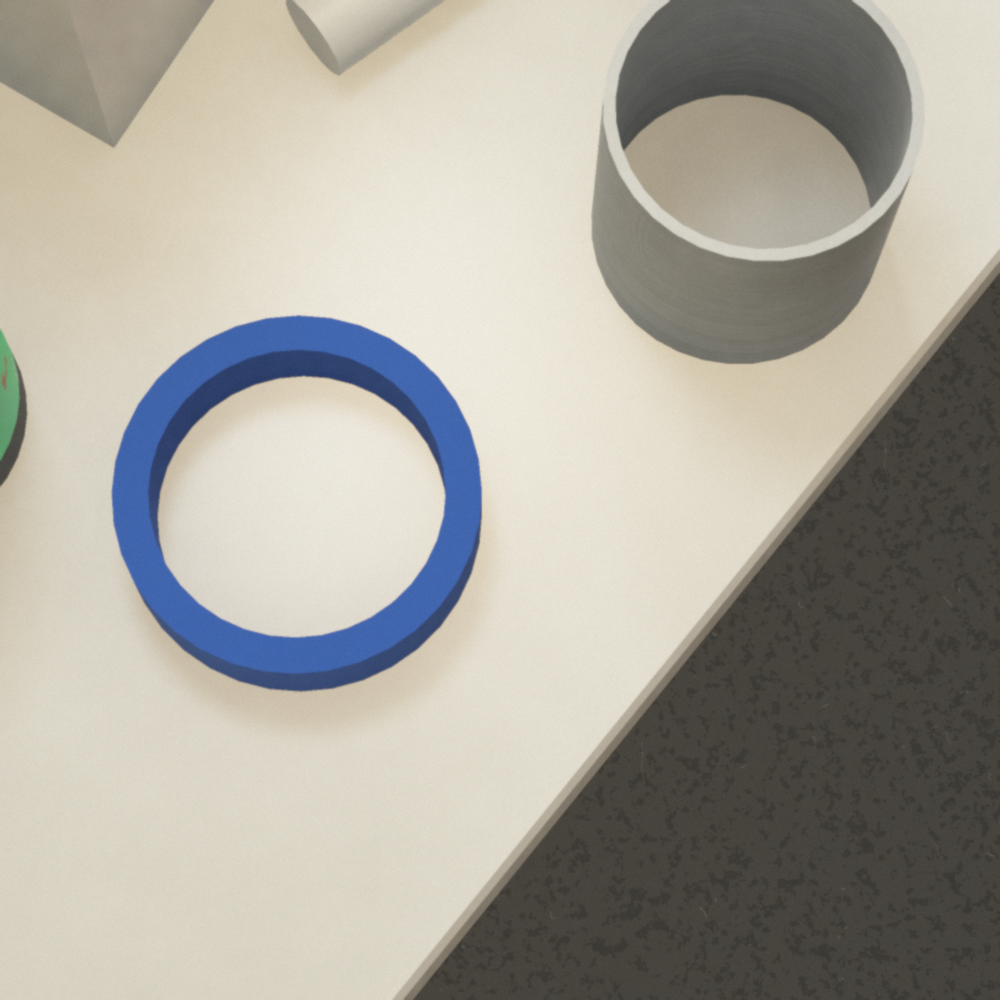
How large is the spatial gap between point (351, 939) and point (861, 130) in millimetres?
250

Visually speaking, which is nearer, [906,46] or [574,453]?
[906,46]

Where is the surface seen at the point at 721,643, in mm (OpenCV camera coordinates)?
(109, 71, 1492)

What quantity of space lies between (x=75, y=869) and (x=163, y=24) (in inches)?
8.81

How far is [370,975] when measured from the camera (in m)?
0.765

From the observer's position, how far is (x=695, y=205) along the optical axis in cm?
81.3

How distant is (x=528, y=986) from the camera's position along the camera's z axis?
144.9 cm

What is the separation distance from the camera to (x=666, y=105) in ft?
2.669

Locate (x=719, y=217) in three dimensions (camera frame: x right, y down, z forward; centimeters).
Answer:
(5.9, -7.6, 81.2)

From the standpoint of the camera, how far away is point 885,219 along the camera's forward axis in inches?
29.05

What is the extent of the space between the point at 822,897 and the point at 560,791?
0.708 m

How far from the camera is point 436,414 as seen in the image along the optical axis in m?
0.777

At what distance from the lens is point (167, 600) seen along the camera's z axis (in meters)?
0.764

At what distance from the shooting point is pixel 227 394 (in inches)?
31.49

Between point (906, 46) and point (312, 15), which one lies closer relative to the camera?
point (906, 46)

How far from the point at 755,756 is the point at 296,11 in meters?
0.736

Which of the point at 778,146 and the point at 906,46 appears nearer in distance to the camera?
the point at 906,46

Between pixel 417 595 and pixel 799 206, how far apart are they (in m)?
0.153

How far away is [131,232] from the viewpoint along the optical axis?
81.4 cm

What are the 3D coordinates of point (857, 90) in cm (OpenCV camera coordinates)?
(9.3, -10.6, 78.1)

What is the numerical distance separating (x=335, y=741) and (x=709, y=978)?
0.706 metres
